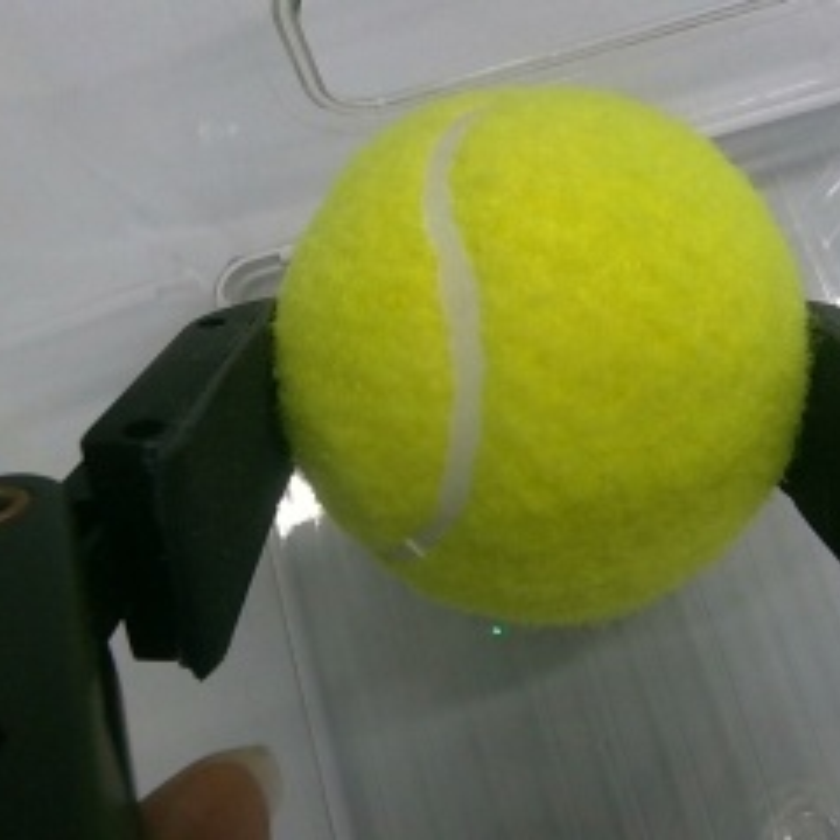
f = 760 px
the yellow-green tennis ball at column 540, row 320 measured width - 6.6 centimeters.
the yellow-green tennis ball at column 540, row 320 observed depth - 7.9 centimeters.
